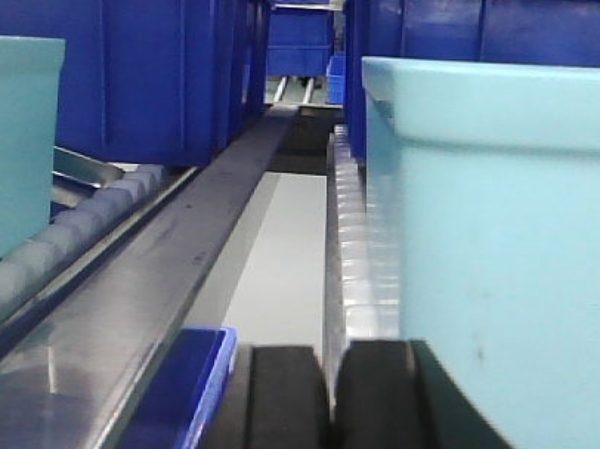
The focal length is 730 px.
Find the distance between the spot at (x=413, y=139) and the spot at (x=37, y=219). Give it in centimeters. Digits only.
29.2
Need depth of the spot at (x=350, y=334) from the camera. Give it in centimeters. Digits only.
29.7
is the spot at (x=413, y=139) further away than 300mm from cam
No.
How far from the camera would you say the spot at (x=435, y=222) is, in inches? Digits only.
8.3
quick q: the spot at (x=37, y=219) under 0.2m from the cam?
No.
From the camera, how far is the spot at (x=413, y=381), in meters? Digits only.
0.102
